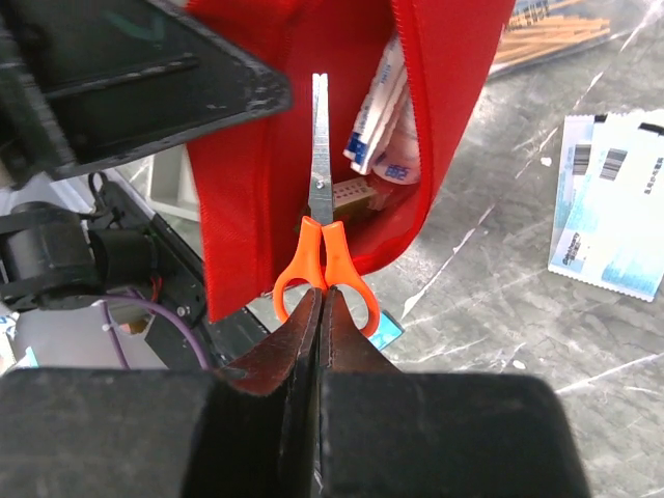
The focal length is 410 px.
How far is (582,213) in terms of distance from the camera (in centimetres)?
25.9

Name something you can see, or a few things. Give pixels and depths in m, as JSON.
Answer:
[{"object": "open pouch", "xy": [446, 62], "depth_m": 0.131}]

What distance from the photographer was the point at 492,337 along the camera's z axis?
295mm

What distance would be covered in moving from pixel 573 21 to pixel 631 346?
20.6 centimetres

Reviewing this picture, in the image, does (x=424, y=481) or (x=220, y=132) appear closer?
(x=424, y=481)

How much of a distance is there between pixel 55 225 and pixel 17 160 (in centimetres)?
26.4

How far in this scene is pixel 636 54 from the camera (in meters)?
0.245

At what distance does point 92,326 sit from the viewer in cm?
50.4

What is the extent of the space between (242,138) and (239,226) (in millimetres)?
37

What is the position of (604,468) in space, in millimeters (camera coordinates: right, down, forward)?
(176, 147, 268)

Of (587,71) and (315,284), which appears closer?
(315,284)

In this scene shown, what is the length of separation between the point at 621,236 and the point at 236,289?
233 millimetres

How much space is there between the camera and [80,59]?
0.407 feet

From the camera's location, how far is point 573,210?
10.29 inches

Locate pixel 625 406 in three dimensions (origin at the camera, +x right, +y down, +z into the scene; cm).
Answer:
(18.4, 10.3, 26.0)

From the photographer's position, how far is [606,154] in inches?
9.89

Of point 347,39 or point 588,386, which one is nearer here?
point 347,39

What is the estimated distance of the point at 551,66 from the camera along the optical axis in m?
0.265
